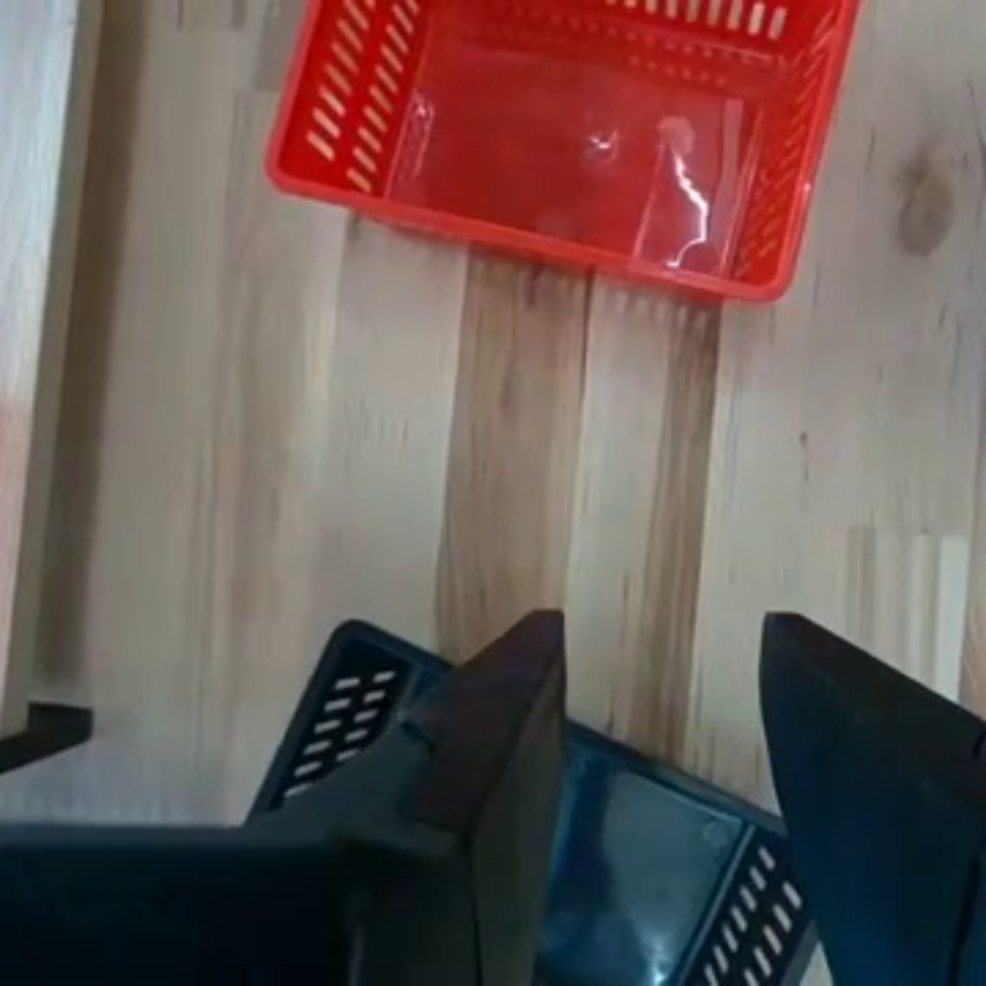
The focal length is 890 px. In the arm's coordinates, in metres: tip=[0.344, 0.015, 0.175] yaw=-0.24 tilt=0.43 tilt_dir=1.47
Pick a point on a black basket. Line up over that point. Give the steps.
Black basket: at (620, 833)
Where the gripper would land: (667, 600)
Error right in the picture ≈ -0.016 m
Error up in the picture ≈ -0.078 m
Picture right, in the arm's axes = (cos(yaw), sin(yaw)) = (cos(-0.24), sin(-0.24)) = (0.971, -0.238)
Picture up, in the arm's axes = (-sin(yaw), cos(yaw)) = (0.238, 0.971)
Move = error right · picture right + error up · picture up = -0.016 · (0.971, -0.238) + (-0.078) · (0.238, 0.971) = (-0.034, -0.072) m
New position = tip + move = (0.344, 0.015) + (-0.034, -0.072) = (0.310, -0.057) m
Length of the move = √((-0.034)² + (-0.072)²) = 0.080 m
Already lined up (within 0.02 m)? 0.080 ≥ 0.02, so no
